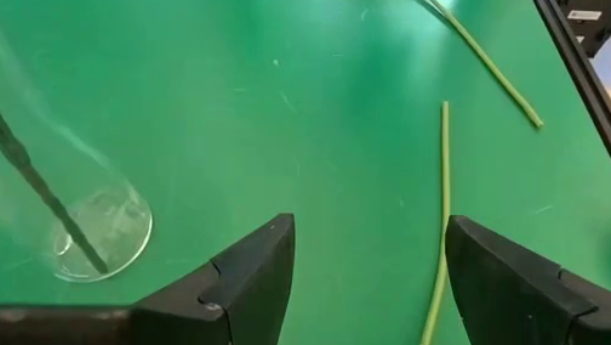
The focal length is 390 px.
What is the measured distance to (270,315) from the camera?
0.087m

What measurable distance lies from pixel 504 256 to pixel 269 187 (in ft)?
0.617

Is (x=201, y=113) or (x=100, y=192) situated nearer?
(x=100, y=192)

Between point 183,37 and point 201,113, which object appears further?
point 183,37

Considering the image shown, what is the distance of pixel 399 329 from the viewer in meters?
0.206

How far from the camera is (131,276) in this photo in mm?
220

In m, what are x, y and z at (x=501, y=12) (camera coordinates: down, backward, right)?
(-0.155, -0.366, 0.190)

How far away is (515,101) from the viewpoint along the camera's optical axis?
0.301 m

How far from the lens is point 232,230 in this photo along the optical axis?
0.236 m

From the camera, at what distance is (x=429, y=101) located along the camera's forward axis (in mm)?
298

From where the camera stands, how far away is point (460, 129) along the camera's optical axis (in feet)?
0.930

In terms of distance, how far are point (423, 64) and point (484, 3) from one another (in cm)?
12.2

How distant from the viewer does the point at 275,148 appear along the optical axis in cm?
26.9

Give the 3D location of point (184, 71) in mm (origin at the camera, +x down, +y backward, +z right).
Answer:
(-79, -309, -93)

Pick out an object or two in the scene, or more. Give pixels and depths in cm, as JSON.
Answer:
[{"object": "bare green stem", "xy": [445, 186], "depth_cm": 25.4}]

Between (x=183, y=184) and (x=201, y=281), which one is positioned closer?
(x=201, y=281)

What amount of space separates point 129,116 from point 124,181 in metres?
0.056

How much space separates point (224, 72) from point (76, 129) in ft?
0.363
